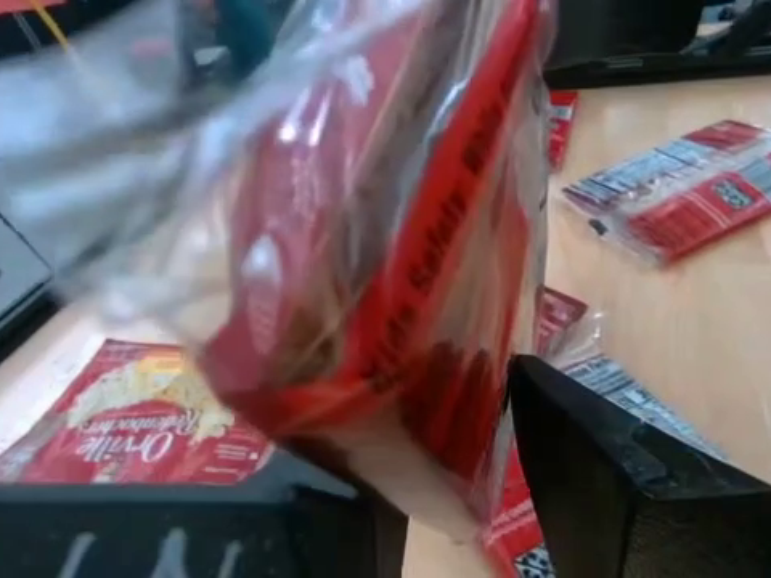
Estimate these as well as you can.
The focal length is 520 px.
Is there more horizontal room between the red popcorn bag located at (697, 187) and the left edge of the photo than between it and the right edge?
yes
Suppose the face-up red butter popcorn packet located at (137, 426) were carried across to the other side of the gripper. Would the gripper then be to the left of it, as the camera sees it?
yes
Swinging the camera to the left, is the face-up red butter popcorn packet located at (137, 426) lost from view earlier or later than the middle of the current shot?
later
